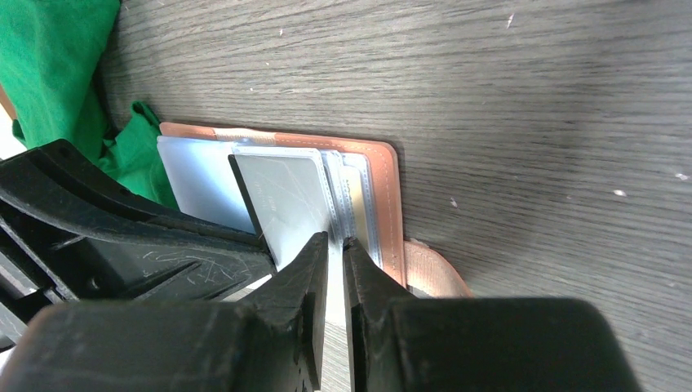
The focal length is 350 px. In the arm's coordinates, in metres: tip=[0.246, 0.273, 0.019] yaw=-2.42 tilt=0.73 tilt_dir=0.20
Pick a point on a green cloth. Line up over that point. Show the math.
Green cloth: pixel (57, 57)
Going straight down, the gripper lands at: (340, 238)
Error right in the picture ≈ -0.169 m
Error up in the picture ≈ 0.062 m
Picture right, in the arm's axes = (cos(yaw), sin(yaw)) = (cos(-2.42), sin(-2.42)) = (-0.751, -0.661)
Picture up, in the arm's axes = (-sin(yaw), cos(yaw)) = (0.661, -0.751)
Move = error right × picture right + error up × picture up = -0.169 × (-0.751, -0.661) + 0.062 × (0.661, -0.751) = (0.168, 0.065) m
Target = tip + move = (0.246, 0.273) + (0.168, 0.065) = (0.414, 0.338) m
Length of the move = √(0.168² + 0.065²) = 0.180 m
Lined up before moving (within 0.02 m)? 0.180 ≥ 0.02, so no
